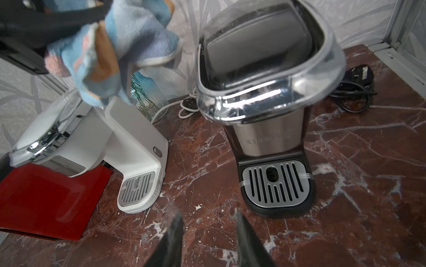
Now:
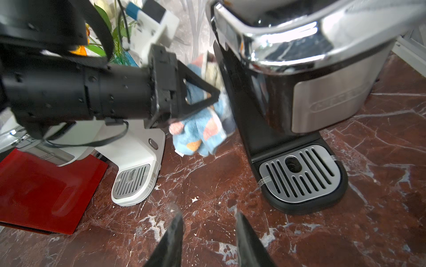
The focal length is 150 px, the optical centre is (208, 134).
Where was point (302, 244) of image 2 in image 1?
[301, 251]
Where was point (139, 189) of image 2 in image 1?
[145, 197]
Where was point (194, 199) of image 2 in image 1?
[197, 207]
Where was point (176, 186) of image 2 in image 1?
[180, 194]
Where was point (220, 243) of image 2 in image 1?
[224, 250]
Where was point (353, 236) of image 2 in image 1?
[348, 244]
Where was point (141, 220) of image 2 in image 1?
[146, 227]
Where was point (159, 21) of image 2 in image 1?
hidden
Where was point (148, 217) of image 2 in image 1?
[153, 224]
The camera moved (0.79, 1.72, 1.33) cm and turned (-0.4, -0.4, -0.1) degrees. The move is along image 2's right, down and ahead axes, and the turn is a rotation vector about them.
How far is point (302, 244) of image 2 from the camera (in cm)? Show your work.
Match in image 1: (301, 251)
Lens distortion: small, but non-square pixels can throw off triangulation
Depth by eye ≈ 19.5 cm
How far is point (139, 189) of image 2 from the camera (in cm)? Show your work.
Match in image 1: (145, 197)
Lens distortion: small
Corrected for the turn = (145, 197) rotated by (0.4, 0.4, 0.1) degrees = (146, 195)
Parallax in x = 146 − 139 = 7 px, too small to triangulate
Depth by eye ≈ 33.5 cm
